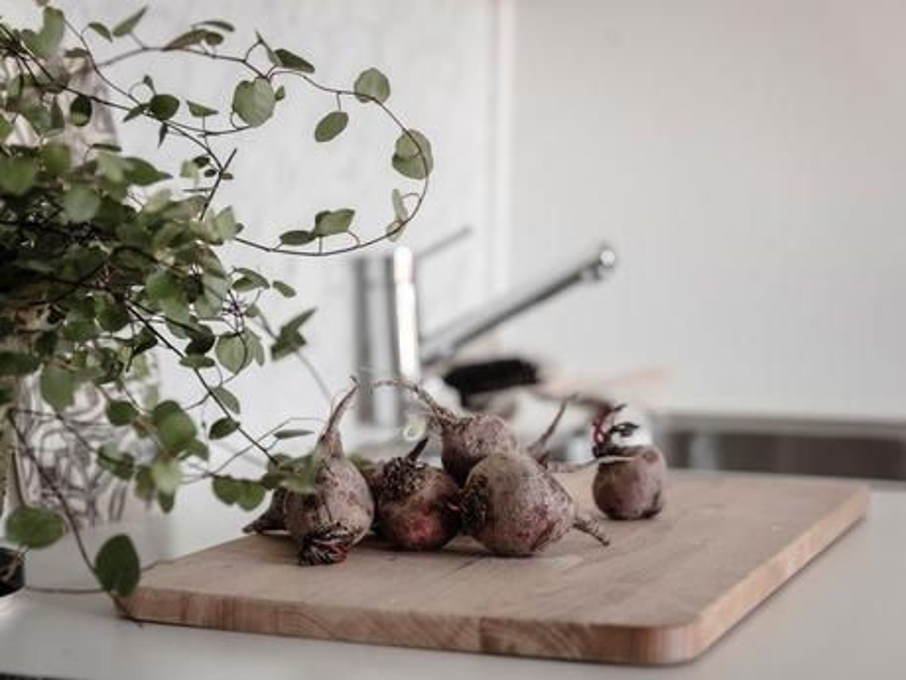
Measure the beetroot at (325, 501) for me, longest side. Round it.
0.1 m
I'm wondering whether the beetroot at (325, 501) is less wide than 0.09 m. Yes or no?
yes
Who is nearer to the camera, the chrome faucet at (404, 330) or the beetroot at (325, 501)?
the beetroot
